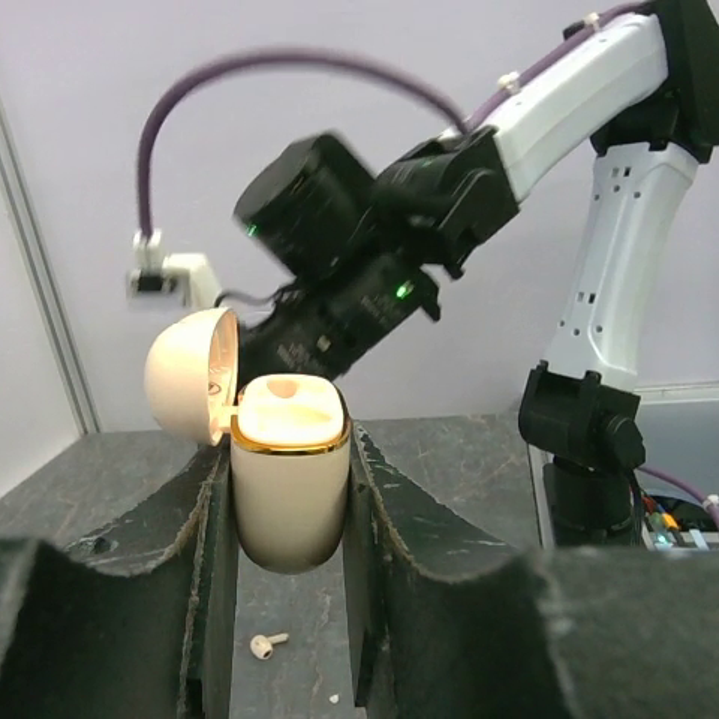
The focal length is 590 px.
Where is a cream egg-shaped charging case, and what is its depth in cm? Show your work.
Location: (288, 420)
Edges: (187, 318), (339, 541)
Size in the image = √((339 - 187)² + (541 - 318)²) = 270 px
Real size ≈ 5.3 cm
Distance = focal length · real size / size in the image = 590 · 5.3 / 270 = 11.6 cm
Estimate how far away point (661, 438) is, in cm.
65.5
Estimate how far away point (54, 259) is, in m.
0.952
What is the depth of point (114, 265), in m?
0.925
